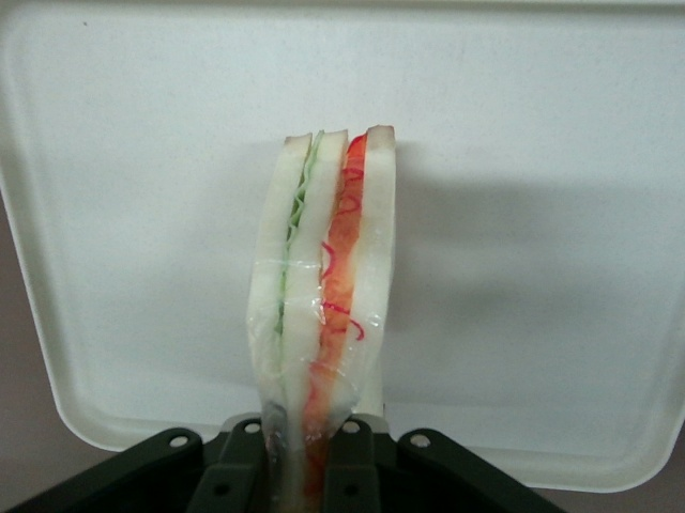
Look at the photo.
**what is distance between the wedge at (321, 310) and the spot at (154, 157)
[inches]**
Close to 5.7 in.

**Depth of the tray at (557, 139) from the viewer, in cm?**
19.8 cm from the camera.

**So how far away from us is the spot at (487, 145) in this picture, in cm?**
20.1 cm, roughly.

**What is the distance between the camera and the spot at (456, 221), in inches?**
About 8.5 in.

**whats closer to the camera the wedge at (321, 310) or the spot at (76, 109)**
The wedge at (321, 310).

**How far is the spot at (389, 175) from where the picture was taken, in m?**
I'd estimate 0.158 m.

